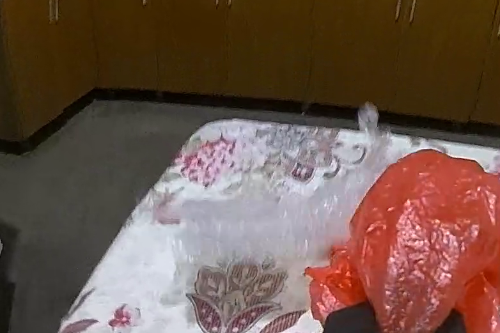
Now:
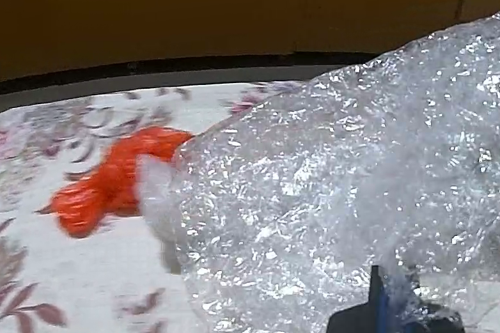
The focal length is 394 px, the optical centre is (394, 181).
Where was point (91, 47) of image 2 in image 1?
[266, 80]
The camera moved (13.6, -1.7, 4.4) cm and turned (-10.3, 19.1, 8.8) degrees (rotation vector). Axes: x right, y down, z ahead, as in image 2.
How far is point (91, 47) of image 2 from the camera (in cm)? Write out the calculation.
Match in image 1: (266, 80)
Lens distortion: too large to triangulate
Estimated depth ≈ 119.0 cm
